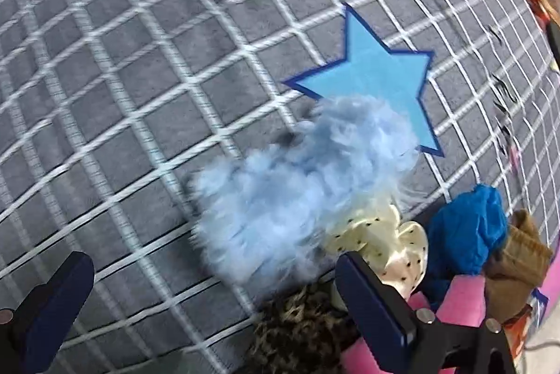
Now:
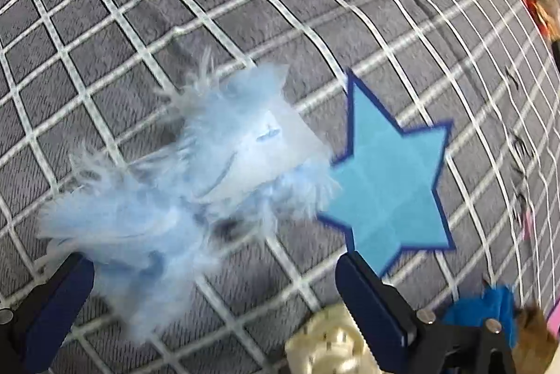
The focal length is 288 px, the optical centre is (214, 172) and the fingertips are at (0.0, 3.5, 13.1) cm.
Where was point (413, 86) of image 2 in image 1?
[398, 21]
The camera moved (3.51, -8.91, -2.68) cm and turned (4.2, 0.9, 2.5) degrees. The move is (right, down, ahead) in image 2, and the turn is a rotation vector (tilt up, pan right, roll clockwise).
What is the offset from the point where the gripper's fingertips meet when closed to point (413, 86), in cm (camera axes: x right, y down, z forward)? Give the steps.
In image 1: (398, 21)
Lens distortion: too large to triangulate
Depth by eye ≈ 16.2 cm
Right of the camera ≈ 14.1 cm
Down from the camera ≈ -6.1 cm
From the fingertips = (right, down, depth) - fingertips = (14.1, -6.1, 16.2) - (0.0, 3.5, 13.1) = (14.1, -9.6, 3.1) cm
Is that point where the fingertips would close? no
